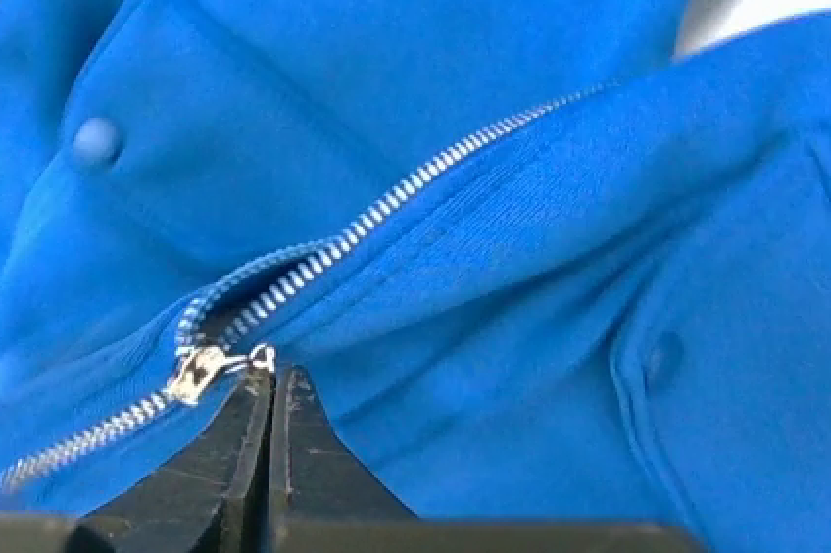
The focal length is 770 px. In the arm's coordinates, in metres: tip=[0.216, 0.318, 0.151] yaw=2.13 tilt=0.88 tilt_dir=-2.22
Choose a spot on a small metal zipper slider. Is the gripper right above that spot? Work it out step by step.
Small metal zipper slider: pixel (206, 363)
Going straight down, the gripper lands at: (394, 336)
Offset right in the image ≈ -0.016 m
Offset up in the image ≈ 0.003 m
Image right, in the arm's axes = (cos(yaw), sin(yaw)) = (cos(2.13), sin(2.13)) = (-0.531, 0.848)
Image up, in the arm's axes = (-sin(yaw), cos(yaw)) = (-0.848, -0.531)
Move = offset right × image right + offset up × image up = -0.016 × (-0.531, 0.848) + 0.003 × (-0.848, -0.531) = (0.006, -0.015) m
Target = tip + move = (0.216, 0.318) + (0.006, -0.015) = (0.222, 0.303) m
Distance to move = √(0.006² + (-0.015)²) = 0.016 m
Lined up (within 0.02 m)? 0.016 < 0.02, so yes
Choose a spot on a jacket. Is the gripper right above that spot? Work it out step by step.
Jacket: pixel (328, 93)
Going straight down, the gripper lands at: (394, 336)
Offset right in the image ≈ -0.032 m
Offset up in the image ≈ 0.075 m
Image right, in the arm's axes = (cos(yaw), sin(yaw)) = (cos(2.13), sin(2.13)) = (-0.531, 0.848)
Image up, in the arm's axes = (-sin(yaw), cos(yaw)) = (-0.848, -0.531)
Move = offset right × image right + offset up × image up = -0.032 × (-0.531, 0.848) + 0.075 × (-0.848, -0.531) = (-0.047, -0.067) m
Target = tip + move = (0.216, 0.318) + (-0.047, -0.067) = (0.169, 0.251) m
Distance to move = √((-0.047)² + (-0.067)²) = 0.082 m
Lined up (within 0.02 m)? 0.082 ≥ 0.02, so no
